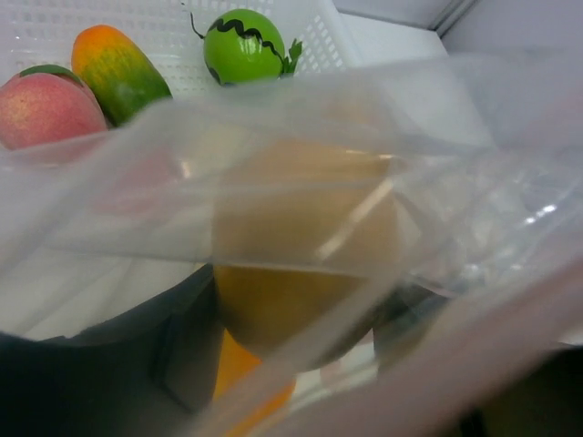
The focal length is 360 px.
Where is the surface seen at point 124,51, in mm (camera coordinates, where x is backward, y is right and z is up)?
(-298, -145, 142)

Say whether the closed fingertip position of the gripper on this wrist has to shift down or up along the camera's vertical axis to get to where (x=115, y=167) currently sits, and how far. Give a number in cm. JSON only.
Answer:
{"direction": "up", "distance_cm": 6.0}

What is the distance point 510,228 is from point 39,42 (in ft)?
1.697

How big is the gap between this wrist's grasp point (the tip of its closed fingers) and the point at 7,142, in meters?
0.235

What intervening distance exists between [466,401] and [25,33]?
0.425 metres

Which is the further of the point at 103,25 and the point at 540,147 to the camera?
the point at 540,147

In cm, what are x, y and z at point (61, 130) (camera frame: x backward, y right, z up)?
(-24.5, -16.4, 6.2)

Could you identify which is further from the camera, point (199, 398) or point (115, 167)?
point (115, 167)

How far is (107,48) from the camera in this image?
0.293m

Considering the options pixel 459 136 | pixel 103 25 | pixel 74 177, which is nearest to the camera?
pixel 74 177

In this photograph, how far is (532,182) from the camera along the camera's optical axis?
439 mm

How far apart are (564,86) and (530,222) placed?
0.248 meters

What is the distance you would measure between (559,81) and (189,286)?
0.626 metres

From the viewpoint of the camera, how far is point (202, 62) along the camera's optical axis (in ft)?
1.310

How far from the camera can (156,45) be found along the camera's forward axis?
37.4 cm

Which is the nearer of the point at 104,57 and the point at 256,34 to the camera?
the point at 104,57

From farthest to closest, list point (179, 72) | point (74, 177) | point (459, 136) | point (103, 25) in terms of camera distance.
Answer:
point (459, 136), point (179, 72), point (103, 25), point (74, 177)

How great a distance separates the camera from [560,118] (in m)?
0.489

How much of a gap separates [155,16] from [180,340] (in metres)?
0.378

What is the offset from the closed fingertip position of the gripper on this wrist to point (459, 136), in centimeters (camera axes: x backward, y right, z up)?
(-28.1, 19.8, 12.0)

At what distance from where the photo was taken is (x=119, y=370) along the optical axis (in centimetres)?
5.8

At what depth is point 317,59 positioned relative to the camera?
0.398 m

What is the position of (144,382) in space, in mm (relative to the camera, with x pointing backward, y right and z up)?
(-66, -29, -31)

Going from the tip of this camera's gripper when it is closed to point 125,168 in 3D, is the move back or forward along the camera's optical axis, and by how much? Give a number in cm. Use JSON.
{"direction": "forward", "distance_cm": 13.3}

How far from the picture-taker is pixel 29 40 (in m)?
0.321

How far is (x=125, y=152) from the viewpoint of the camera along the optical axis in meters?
0.286
